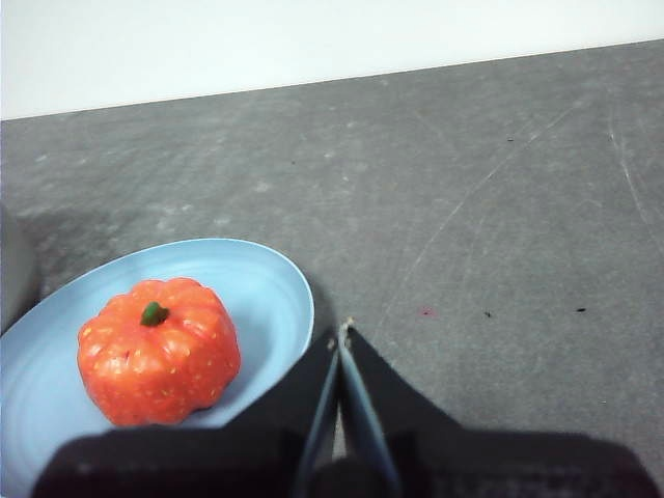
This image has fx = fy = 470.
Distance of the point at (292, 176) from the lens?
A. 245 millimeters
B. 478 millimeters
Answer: B.
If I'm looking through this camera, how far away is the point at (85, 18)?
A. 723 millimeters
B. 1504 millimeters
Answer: A.
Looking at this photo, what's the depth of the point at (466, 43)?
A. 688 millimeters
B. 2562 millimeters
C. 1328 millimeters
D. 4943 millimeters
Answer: A.
